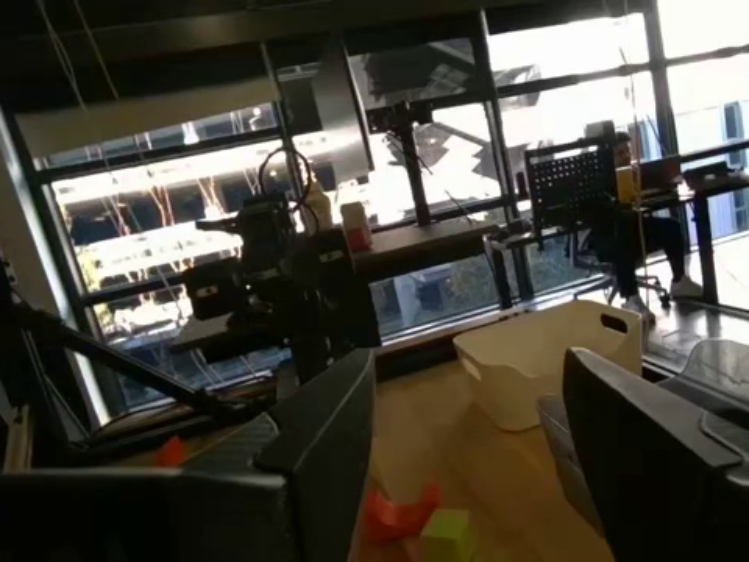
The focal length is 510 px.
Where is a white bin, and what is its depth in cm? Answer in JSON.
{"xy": [509, 352], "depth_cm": 66.5}
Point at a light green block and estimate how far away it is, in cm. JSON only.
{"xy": [447, 533], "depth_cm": 36.3}
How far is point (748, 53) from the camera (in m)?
4.144
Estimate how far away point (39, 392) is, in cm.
65.1
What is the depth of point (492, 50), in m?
3.560
